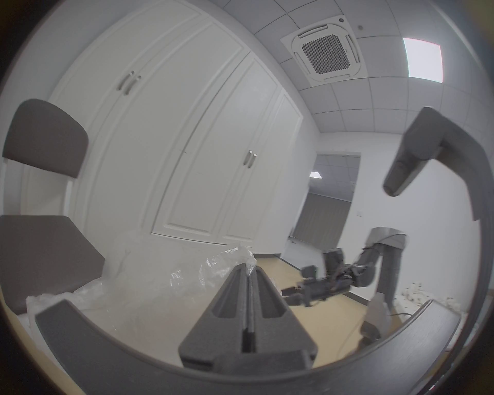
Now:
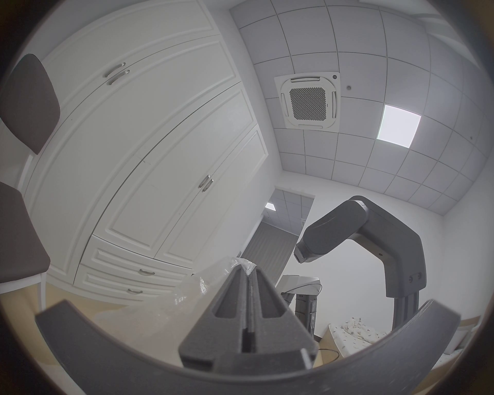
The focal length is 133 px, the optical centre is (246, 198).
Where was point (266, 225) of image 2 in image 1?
[314, 196]
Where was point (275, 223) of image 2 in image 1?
[323, 192]
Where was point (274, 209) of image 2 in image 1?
[320, 177]
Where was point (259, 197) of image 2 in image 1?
[303, 166]
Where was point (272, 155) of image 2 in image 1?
[306, 119]
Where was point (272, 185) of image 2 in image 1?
[313, 151]
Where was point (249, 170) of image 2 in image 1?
[288, 137]
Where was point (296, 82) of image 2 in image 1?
[305, 37]
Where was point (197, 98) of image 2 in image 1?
[215, 79]
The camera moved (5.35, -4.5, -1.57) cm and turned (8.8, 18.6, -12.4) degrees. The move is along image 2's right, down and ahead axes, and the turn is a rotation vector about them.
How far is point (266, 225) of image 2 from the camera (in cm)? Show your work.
Match in image 1: (314, 196)
Lens distortion: small
Without the rotation = (314, 196) rotated by (-8.8, -18.6, 12.4) degrees = (264, 225)
Parallax in x = 264 - 266 = -2 px, too small to triangulate
Depth by eye ≈ 695.6 cm
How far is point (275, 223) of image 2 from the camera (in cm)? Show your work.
Match in image 1: (323, 192)
Lens distortion: too large to triangulate
Depth by eye ≈ 676.1 cm
